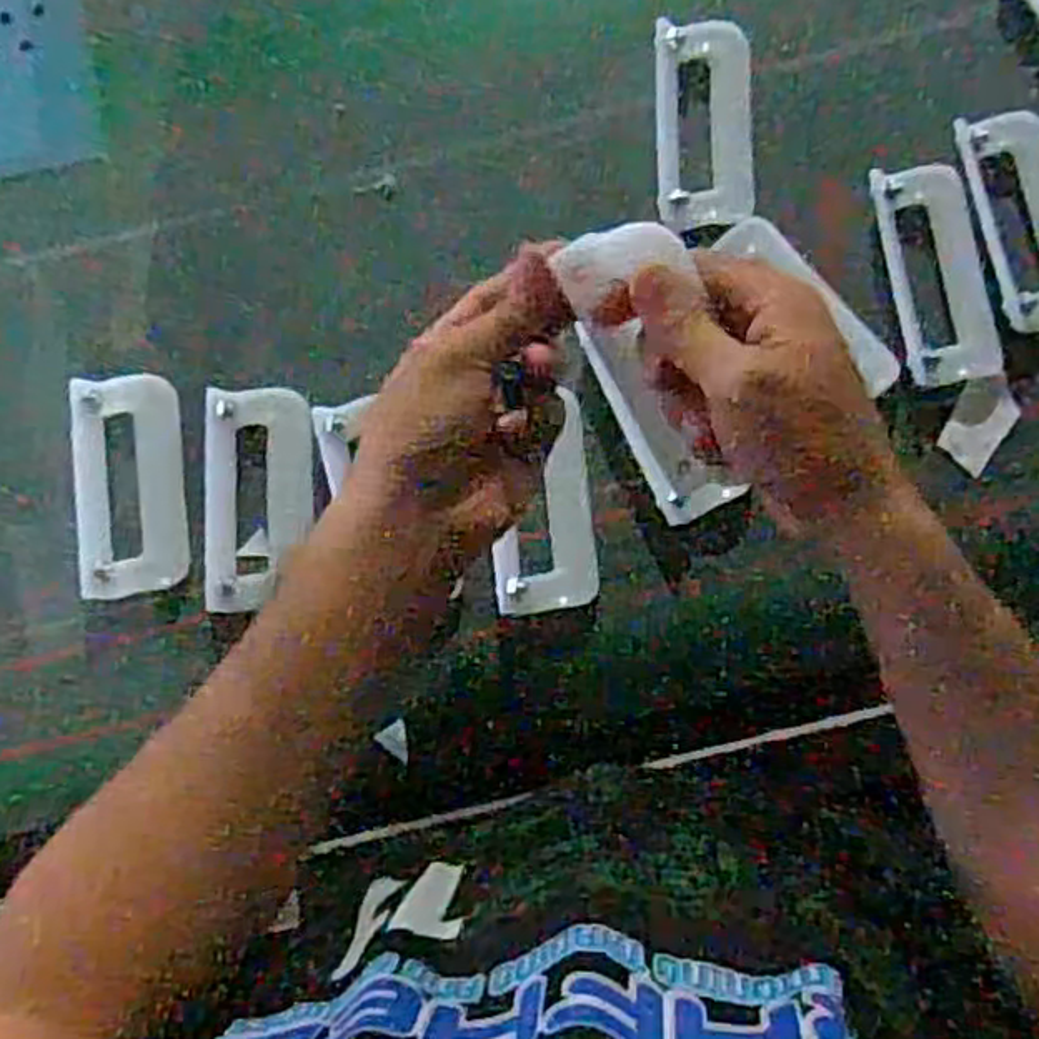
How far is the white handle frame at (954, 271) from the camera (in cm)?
58.5
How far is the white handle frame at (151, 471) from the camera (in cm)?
60.2
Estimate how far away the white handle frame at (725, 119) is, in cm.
61.0
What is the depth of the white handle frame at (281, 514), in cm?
59.7
